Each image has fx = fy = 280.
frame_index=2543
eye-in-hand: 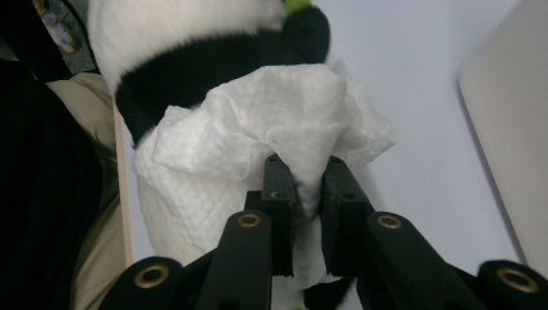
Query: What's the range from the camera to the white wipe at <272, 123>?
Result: 9.8 cm
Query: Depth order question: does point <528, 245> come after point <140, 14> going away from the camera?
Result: yes
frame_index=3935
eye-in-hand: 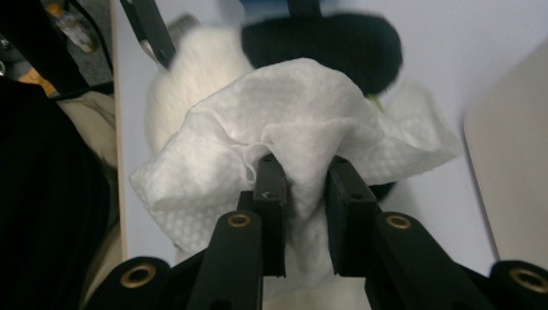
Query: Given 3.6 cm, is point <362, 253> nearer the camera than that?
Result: no
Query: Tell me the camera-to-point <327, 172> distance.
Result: 9.2 cm
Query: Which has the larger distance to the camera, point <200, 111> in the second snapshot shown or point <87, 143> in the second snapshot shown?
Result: point <87, 143> in the second snapshot shown
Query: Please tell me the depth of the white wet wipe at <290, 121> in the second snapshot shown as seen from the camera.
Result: 9.2 cm
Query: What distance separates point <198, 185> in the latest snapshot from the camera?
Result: 8.8 cm
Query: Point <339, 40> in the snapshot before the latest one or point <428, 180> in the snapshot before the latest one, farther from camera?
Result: point <339, 40> in the snapshot before the latest one
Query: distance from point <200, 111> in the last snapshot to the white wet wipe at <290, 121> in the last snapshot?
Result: 3.1 cm
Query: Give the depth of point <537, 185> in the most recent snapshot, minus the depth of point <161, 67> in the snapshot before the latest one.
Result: 3.9 cm
